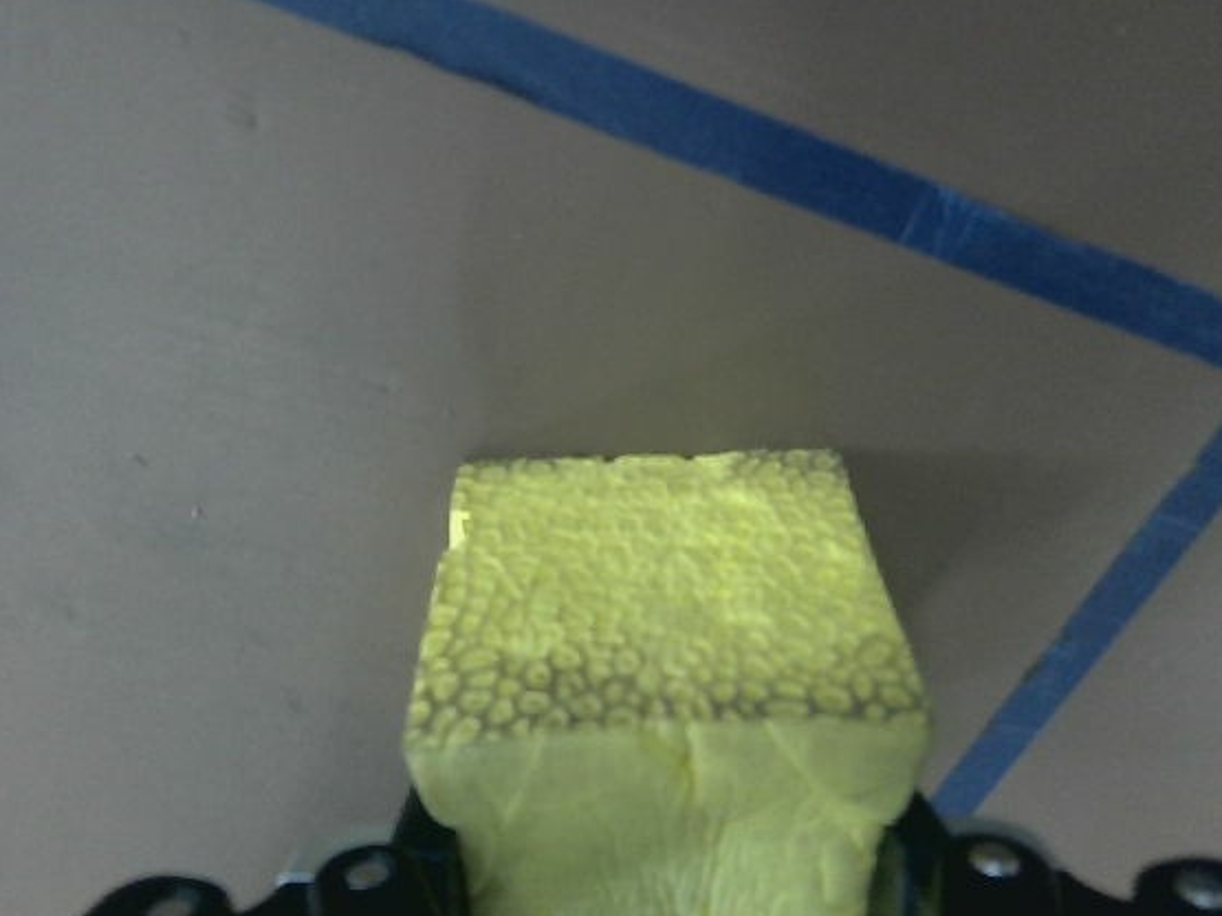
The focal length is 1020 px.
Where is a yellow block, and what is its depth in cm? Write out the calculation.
Location: (672, 716)
Opposite edges: (415, 688), (921, 688)
Size in the image = 921 - 415 = 506 px
Physical size ~ 5.8 cm
Depth = focal length * physical size / size in the image = 1020 * 5.8 / 506 = 11.7 cm
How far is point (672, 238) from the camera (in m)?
0.14
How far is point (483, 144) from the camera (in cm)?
13.9
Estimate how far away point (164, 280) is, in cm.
14.9
